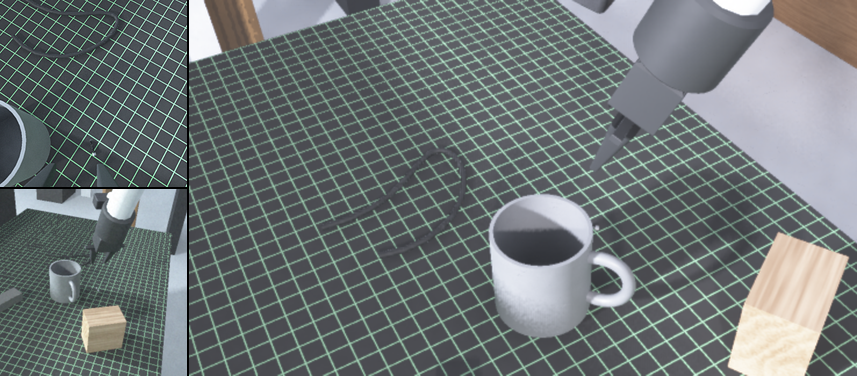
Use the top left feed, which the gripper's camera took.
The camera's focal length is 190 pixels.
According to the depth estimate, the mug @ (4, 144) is 8.9 in from the camera.
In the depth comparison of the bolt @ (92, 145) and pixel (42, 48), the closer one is the bolt @ (92, 145).
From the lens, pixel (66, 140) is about 9.0 in away.
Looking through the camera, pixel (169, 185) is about 8.4 in away.
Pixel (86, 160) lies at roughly 8.8 in from the camera.
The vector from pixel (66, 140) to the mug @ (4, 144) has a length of 2.9 in.
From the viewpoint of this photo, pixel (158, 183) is 8.4 in away.
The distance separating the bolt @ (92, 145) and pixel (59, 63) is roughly 4.5 in.
